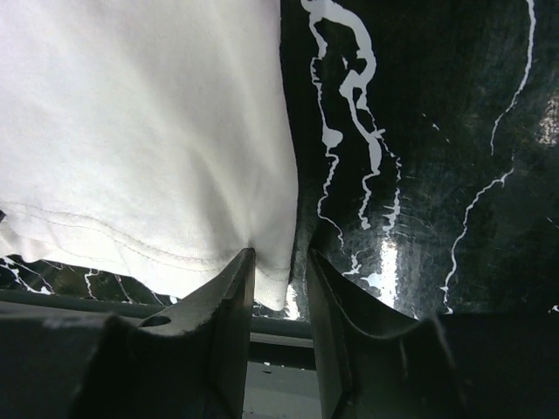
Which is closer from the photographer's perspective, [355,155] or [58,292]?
[355,155]

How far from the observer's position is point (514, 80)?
9.5 centimetres

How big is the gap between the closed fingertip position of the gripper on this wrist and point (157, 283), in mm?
71

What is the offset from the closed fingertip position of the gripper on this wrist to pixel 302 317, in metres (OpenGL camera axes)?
(0.012, -0.035, -0.029)

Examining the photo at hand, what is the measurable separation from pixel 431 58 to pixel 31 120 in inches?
5.73

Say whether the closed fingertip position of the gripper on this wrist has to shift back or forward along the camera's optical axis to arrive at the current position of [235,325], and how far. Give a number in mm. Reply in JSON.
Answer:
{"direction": "back", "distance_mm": 56}

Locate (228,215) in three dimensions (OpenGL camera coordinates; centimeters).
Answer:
(-2.3, -0.1, -14.4)

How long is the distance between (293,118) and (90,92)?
0.238ft

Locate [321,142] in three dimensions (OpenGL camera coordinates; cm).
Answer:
(1.4, 2.5, -11.9)

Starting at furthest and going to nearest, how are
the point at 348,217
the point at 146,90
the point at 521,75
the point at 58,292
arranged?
the point at 58,292 > the point at 348,217 > the point at 146,90 > the point at 521,75

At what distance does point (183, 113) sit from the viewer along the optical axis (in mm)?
118

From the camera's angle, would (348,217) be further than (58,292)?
No

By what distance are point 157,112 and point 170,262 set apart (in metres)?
0.075

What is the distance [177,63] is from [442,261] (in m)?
0.122

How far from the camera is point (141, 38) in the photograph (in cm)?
10.5

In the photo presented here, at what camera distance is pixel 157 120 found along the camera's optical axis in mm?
121

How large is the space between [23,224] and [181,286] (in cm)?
8.6

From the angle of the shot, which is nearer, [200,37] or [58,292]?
[200,37]

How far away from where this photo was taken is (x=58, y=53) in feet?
0.371

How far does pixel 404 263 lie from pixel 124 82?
0.126 m

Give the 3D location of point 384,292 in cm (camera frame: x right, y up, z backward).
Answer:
(4.6, -3.6, -15.5)

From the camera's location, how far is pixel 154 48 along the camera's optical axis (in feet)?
0.351

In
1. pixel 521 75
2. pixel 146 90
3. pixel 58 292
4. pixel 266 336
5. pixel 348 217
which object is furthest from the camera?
pixel 58 292

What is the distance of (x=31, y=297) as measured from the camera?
23.5cm

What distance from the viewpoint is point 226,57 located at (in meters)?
0.106

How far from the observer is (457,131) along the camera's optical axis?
0.350ft

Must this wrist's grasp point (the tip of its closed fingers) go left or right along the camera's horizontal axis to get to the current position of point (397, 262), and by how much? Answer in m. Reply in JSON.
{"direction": "right", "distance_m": 0.050}
